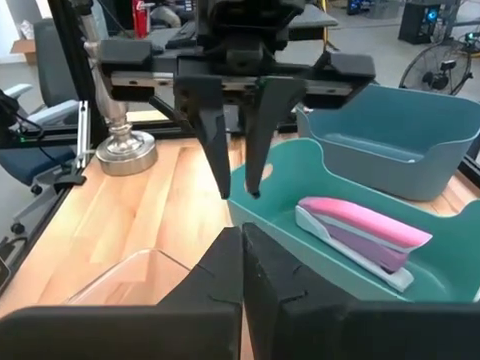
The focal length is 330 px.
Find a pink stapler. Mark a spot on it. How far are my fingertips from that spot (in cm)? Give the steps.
Where the fingertips would meet: pixel (241, 237), depth ≈ 10.9 cm
Pink stapler: pixel (363, 230), depth ≈ 39.2 cm
Forward = object depth - fingertip depth = 39.2 - 10.9 = 28.3 cm
Right of the fingertips ≈ 17.6 cm
Down from the fingertips ≈ 4.0 cm
Straight-line distance = sqrt(forward^2 + right^2 + down^2) = sqrt(28.3^2 + 17.6^2 + 4.0^2) = 33.6 cm
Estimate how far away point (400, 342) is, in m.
0.035
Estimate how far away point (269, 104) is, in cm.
20.8
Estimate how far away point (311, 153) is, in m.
0.472
